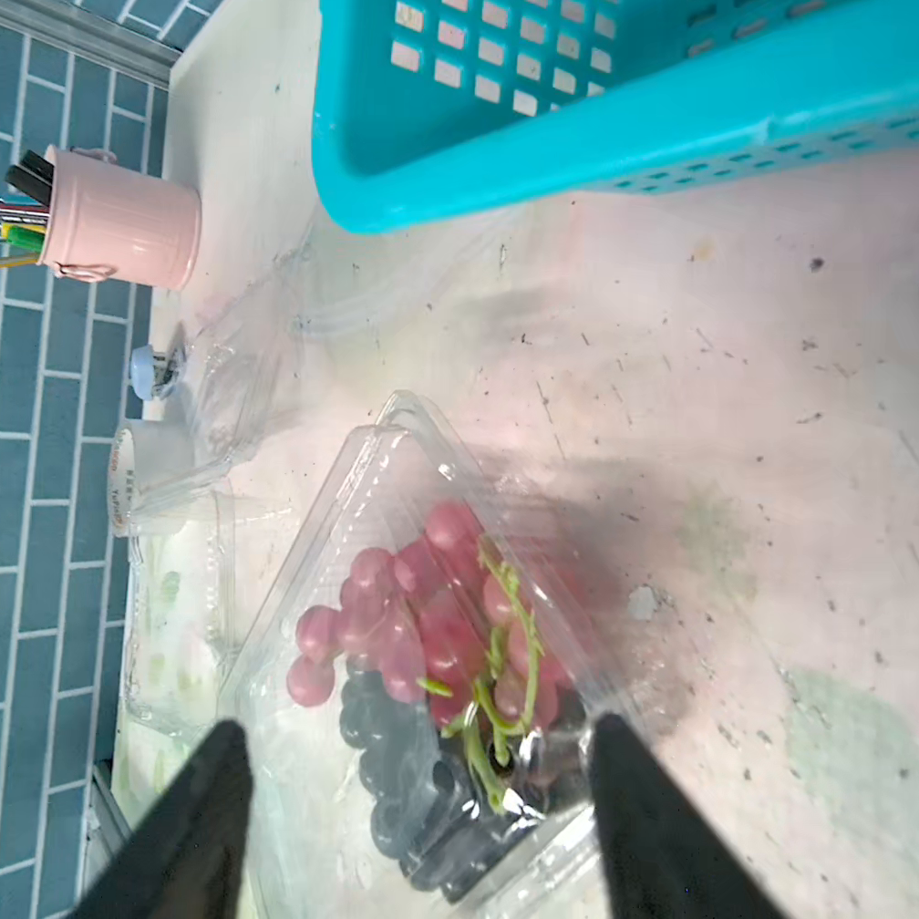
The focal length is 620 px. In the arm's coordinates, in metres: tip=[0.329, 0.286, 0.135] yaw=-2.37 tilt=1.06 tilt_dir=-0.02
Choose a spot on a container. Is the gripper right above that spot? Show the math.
Container: pixel (477, 830)
Where the gripper would land: (747, 645)
Gap right in the image ~ -0.059 m
Gap up in the image ~ -0.050 m
Image right, in the arm's axes = (cos(yaw), sin(yaw)) = (cos(-2.37), sin(-2.37)) = (-0.717, -0.697)
Image up, in the arm's axes = (-sin(yaw), cos(yaw)) = (0.697, -0.717)
Move = gap right * image right + gap up * image up = -0.059 * (-0.717, -0.697) + (-0.050) * (0.697, -0.717) = (0.007, 0.077) m
Target = tip + move = (0.329, 0.286) + (0.007, 0.077) = (0.336, 0.363) m
Distance to move = sqrt(0.007**2 + 0.077**2) = 0.077 m
Lined up (within 0.02 m)? 0.077 >= 0.02, so no
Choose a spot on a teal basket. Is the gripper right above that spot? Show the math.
Teal basket: pixel (641, 9)
Where the gripper would land: (747, 645)
Gap right in the image ~ -0.007 m
Gap up in the image ~ 0.185 m
Image right, in the arm's axes = (cos(yaw), sin(yaw)) = (cos(-2.37), sin(-2.37)) = (-0.717, -0.697)
Image up, in the arm's axes = (-sin(yaw), cos(yaw)) = (0.697, -0.717)
Move = gap right * image right + gap up * image up = -0.007 * (-0.717, -0.697) + 0.185 * (0.697, -0.717) = (0.134, -0.128) m
Target = tip + move = (0.329, 0.286) + (0.134, -0.128) = (0.463, 0.158) m
Distance to move = sqrt(0.134**2 + (-0.128)**2) = 0.185 m
Lined up (within 0.02 m)? 0.185 >= 0.02, so no
